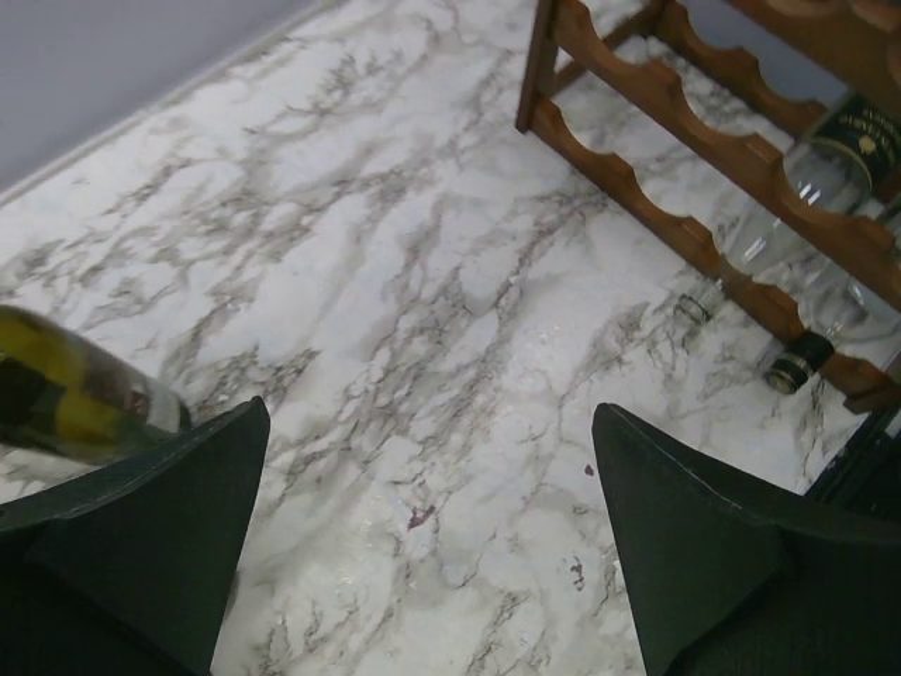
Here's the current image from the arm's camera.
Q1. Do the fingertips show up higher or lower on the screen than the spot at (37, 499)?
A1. higher

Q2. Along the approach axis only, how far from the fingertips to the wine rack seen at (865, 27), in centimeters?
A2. 24.3

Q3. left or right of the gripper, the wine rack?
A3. right

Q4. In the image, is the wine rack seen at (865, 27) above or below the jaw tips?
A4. above

